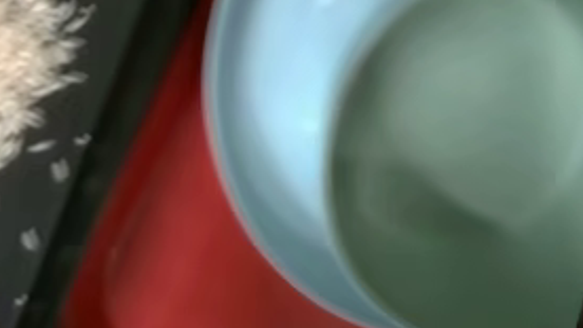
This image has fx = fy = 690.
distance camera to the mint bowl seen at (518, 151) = 24.0cm.
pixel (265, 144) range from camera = 22.2cm.
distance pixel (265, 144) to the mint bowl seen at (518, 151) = 8.9cm.
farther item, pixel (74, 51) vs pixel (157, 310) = Pixel (157, 310).
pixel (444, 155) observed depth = 23.7cm.
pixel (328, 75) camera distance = 22.4cm.
